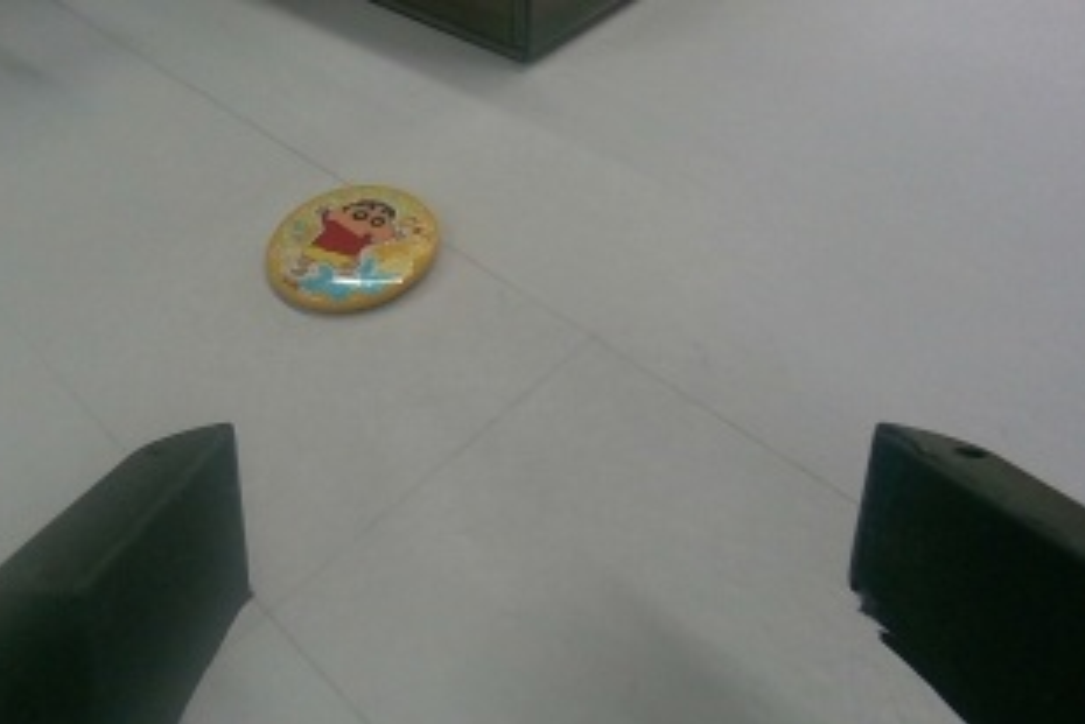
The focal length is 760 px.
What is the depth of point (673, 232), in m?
0.197
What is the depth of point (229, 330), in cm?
18.4
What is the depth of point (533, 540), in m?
0.147
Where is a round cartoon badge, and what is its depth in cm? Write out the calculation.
Pixel: (351, 246)
Endpoints: (271, 248), (435, 248)
Apparent size = 435 - 271 = 164 px
True size ≈ 4.2 cm
Distance = focal length * true size / apparent size = 760 * 4.2 / 164 = 19.5 cm
